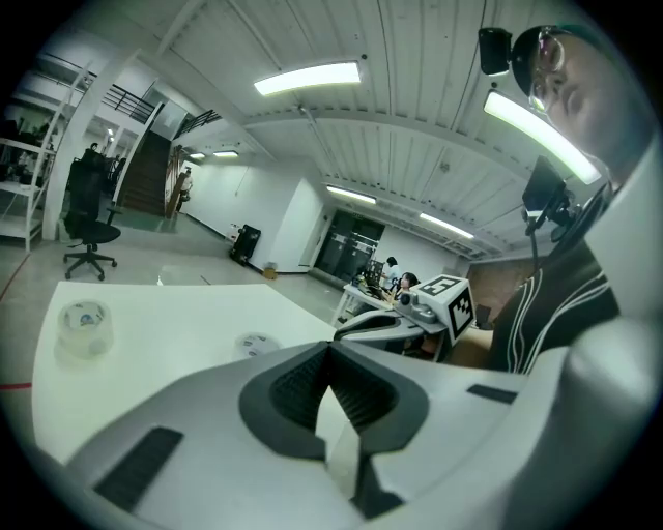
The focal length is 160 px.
Compared with point (x=237, y=187), is point (x=418, y=293) farther from the camera?
no

What's the depth to point (x=338, y=299)? Answer in a sentence.
I'd estimate 3.44 m.

What's the depth of point (x=346, y=223) in this frame? Answer in a sentence.
It's roughly 4.28 m from the lens.

